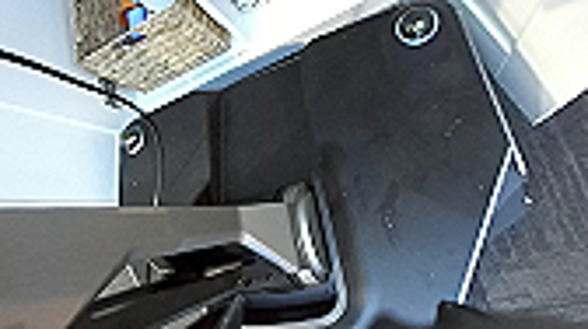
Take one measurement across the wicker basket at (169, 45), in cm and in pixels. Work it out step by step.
Physical size: about 37.1 cm
Edge pixels: (78, 45), (229, 45)
Size in pixels = 229 - 78 = 151 px
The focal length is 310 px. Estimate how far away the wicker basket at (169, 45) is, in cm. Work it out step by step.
Depth = focal length * physical size / size in pixels = 310 * 37.1 / 151 = 76.2 cm
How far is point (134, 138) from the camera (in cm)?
61.3
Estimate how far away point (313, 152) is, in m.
0.455
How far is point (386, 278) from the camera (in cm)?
37.5
